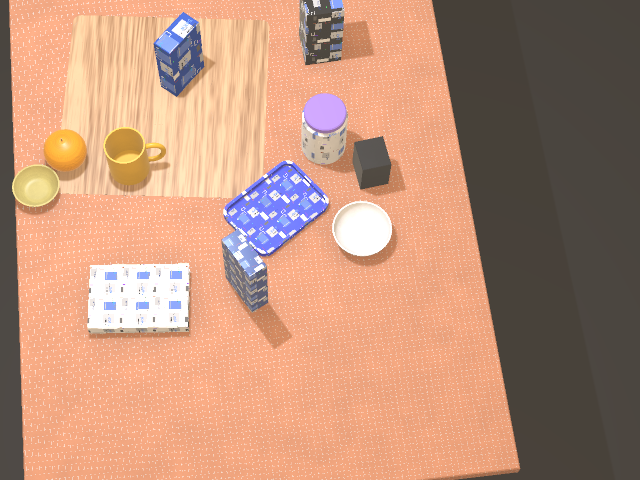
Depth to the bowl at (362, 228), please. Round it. In camera coordinates, the bowl at (362, 228) has a depth of 2.5 metres.
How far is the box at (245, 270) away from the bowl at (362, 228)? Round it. Straight-line distance, the box at (245, 270) to the bowl at (362, 228): 0.3 metres.
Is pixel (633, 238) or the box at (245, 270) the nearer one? Between pixel (633, 238) and the box at (245, 270), the one more in the foreground is the box at (245, 270).
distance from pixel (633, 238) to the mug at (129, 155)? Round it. From pixel (633, 238) to the mug at (129, 155) it is 1.5 metres.
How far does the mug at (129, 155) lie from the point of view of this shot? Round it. The distance from the camera to the mug at (129, 155) is 2.5 metres.
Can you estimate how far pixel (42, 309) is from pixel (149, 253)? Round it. A straight line from pixel (149, 253) to pixel (42, 309) would be 0.2 metres long.
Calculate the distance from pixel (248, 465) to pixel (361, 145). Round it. The distance of pixel (248, 465) from pixel (361, 145) is about 0.6 metres.
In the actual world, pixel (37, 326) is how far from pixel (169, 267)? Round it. The distance from pixel (37, 326) to pixel (169, 267) is 0.3 metres.
